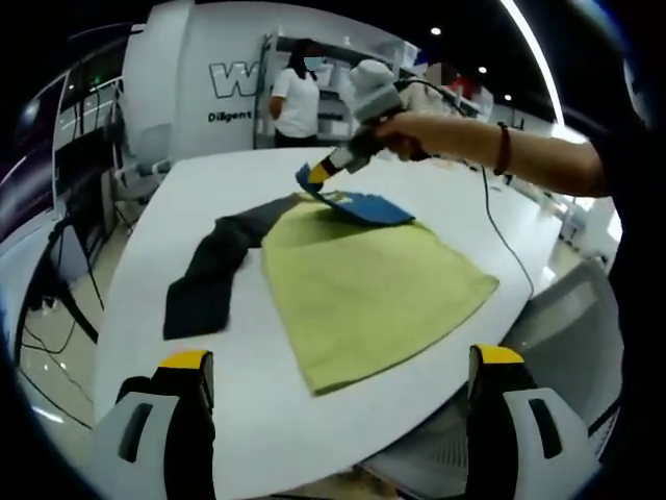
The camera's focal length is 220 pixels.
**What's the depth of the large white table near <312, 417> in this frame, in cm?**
15.3 centimeters

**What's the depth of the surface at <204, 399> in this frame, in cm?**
6.3 centimeters

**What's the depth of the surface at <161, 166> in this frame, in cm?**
131.6 centimeters

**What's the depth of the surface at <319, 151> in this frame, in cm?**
107.3 centimeters

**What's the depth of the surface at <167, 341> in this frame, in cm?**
17.9 centimeters

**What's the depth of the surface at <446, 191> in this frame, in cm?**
80.2 centimeters

